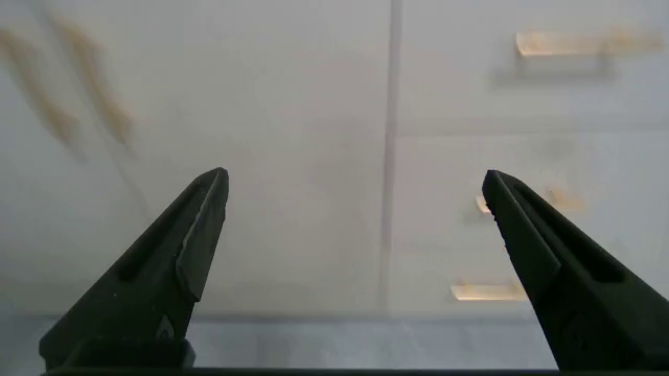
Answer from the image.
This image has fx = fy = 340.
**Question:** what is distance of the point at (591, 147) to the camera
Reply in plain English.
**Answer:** The point at (591, 147) is at a depth of 0.487 m.

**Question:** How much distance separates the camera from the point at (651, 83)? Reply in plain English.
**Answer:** From where the picture was taken, the point at (651, 83) is about 0.421 m away.

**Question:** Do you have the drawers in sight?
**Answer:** Yes

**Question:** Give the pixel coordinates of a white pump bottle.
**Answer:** No white pump bottle in view, so I can't say.

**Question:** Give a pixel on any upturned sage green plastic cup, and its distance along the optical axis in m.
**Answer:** No upturned sage green plastic cup in view, so I can't say.

